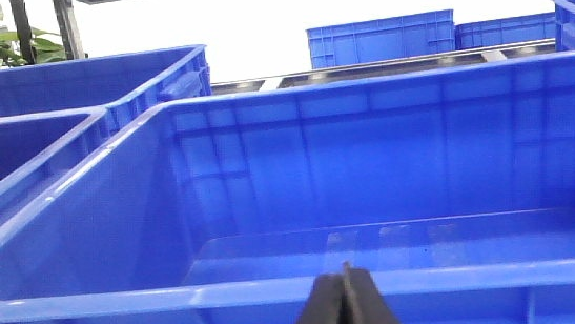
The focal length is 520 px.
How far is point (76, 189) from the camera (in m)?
0.364
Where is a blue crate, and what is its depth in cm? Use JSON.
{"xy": [416, 34], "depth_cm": 152.4}
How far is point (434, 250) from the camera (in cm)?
50.1
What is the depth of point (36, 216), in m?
0.324
